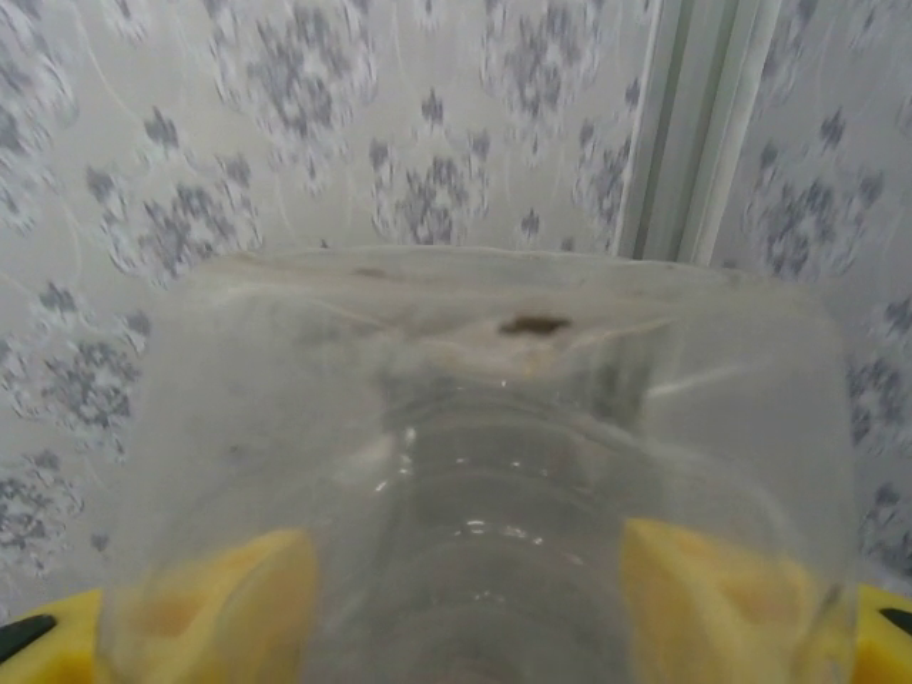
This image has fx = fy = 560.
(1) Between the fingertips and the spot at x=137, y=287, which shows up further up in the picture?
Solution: the spot at x=137, y=287
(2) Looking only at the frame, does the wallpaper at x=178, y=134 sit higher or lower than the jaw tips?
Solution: higher
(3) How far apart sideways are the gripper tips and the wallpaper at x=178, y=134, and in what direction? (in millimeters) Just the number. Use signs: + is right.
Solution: -113
